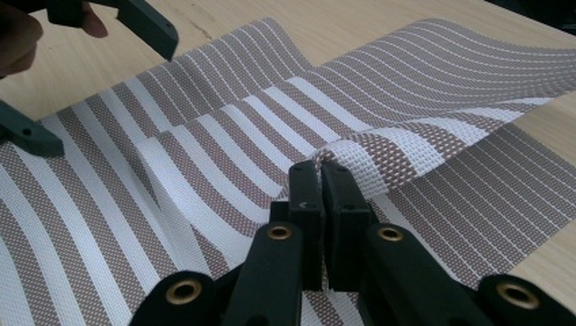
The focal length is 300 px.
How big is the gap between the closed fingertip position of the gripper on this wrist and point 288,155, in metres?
0.131

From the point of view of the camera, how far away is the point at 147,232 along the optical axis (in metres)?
0.209

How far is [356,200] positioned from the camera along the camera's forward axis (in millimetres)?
80

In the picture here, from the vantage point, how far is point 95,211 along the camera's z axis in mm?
219

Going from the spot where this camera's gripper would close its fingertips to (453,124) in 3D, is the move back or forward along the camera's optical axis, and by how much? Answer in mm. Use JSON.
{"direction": "forward", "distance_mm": 48}

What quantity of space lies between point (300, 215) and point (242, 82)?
0.736ft

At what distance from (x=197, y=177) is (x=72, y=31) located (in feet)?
0.923

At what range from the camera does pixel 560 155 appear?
9.68 inches

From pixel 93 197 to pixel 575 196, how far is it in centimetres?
36.9

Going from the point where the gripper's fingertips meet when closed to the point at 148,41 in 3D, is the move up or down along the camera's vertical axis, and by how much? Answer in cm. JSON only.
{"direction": "up", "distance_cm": 8.6}

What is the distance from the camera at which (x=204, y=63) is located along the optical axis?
27.3cm

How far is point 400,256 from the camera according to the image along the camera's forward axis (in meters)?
0.063

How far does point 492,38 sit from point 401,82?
0.140m

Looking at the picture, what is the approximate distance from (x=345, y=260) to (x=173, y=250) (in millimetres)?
159

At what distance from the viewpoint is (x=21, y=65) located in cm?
22.0

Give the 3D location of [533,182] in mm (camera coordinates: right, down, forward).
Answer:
(194, 16, 231)

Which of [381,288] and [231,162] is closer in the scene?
[381,288]

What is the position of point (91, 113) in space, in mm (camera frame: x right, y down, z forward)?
(-169, -42, 253)

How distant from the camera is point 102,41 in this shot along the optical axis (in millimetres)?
342

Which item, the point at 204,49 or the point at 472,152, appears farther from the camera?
the point at 204,49

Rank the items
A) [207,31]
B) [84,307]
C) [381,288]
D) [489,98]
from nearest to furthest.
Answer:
[381,288] → [84,307] → [489,98] → [207,31]

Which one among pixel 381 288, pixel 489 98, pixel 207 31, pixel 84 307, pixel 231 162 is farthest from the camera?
pixel 207 31

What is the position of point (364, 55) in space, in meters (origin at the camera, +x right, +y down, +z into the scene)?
(0.083, -0.116, 0.316)

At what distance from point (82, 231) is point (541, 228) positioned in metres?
0.328

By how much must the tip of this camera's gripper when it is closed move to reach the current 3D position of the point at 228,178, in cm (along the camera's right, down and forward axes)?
(-5.5, 0.6, 12.0)

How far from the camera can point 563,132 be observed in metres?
0.260

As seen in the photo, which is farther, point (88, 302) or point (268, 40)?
point (268, 40)
